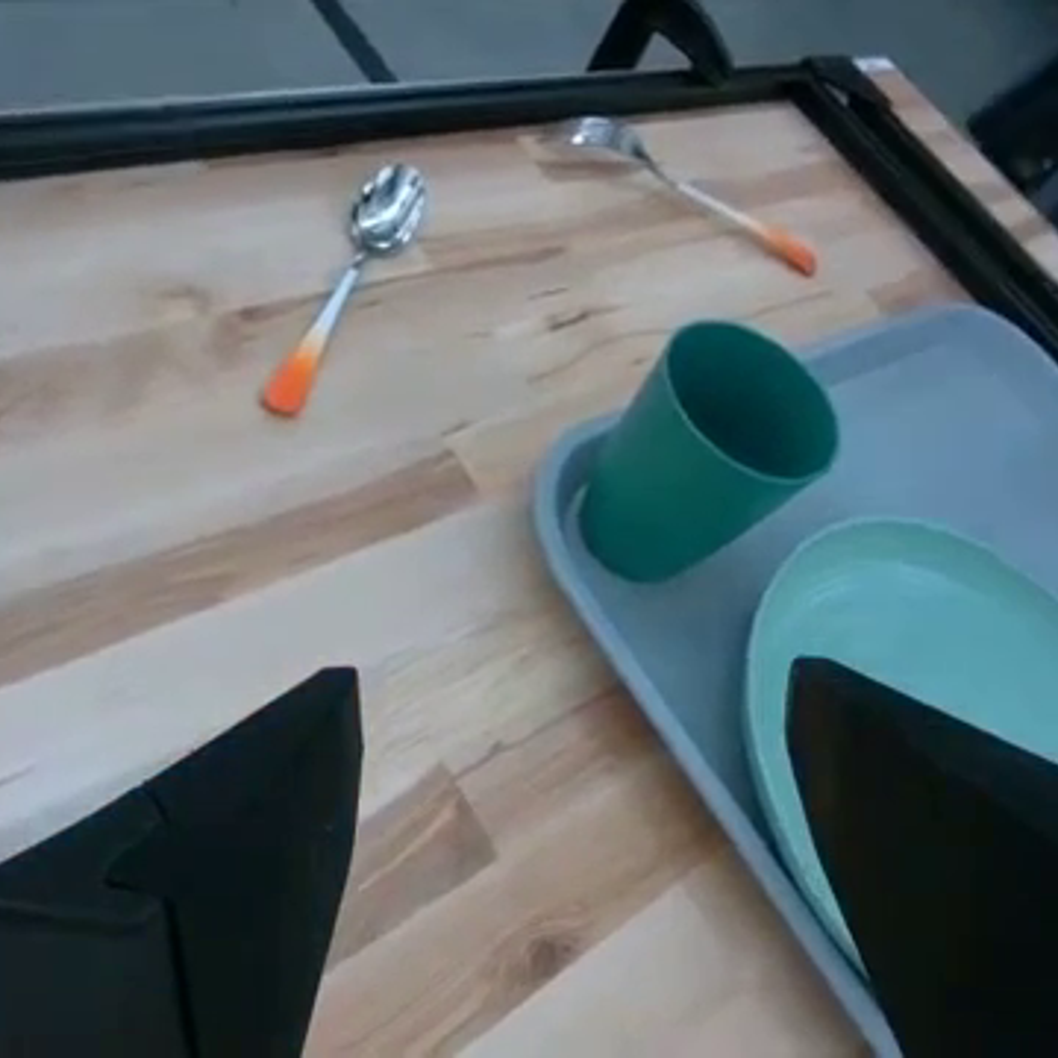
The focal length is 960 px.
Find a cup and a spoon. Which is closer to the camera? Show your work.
Cup: pixel (727, 471), depth ≈ 34.4 cm
Spoon: pixel (389, 207), depth ≈ 48.4 cm
Depths: 34.4 < 48.4
Closer to the camera: cup
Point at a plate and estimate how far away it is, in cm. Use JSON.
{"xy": [897, 601], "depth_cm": 46.8}
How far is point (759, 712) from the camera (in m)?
0.405
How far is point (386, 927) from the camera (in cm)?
31.8
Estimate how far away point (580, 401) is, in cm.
48.5
